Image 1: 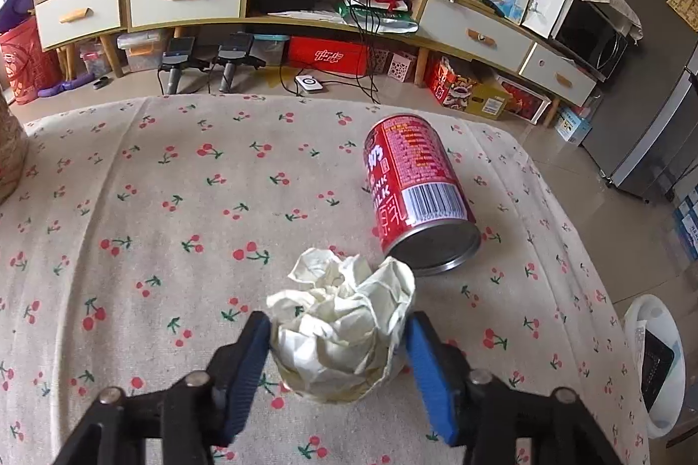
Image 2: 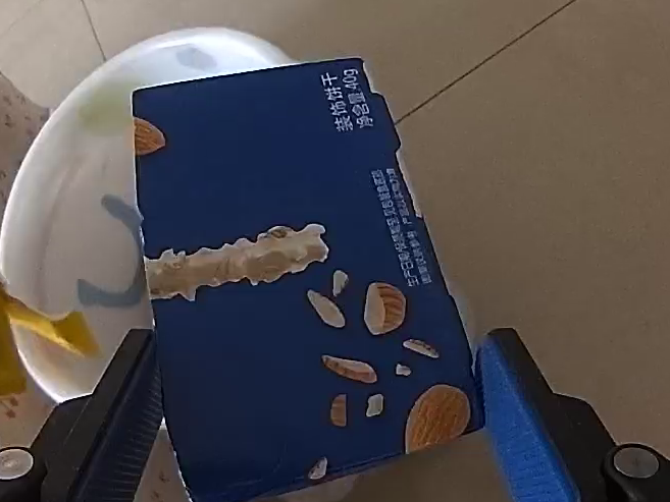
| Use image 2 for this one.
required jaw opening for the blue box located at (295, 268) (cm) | 5.6 |
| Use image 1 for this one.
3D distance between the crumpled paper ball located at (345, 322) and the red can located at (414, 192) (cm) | 7.1 |
